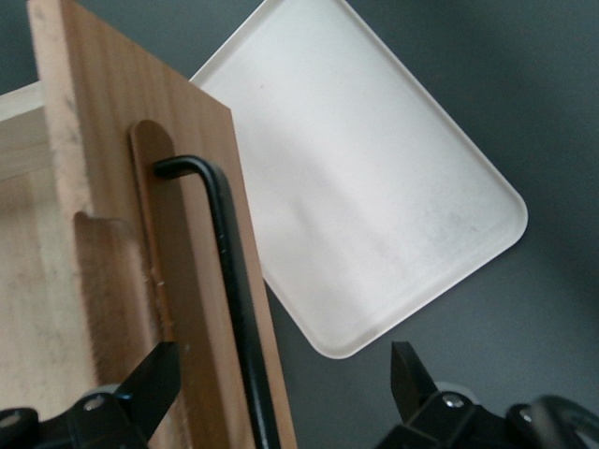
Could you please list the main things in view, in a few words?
Wooden drawer or door with handle, tray, gripper jaws
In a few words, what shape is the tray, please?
Rectangular with rounded corners
I want to know how far point <431, 187> is from the camera.
That's 379 millimeters.
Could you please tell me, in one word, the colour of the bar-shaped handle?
Black
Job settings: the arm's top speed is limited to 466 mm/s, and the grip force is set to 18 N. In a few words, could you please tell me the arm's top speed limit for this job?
466 mm/s
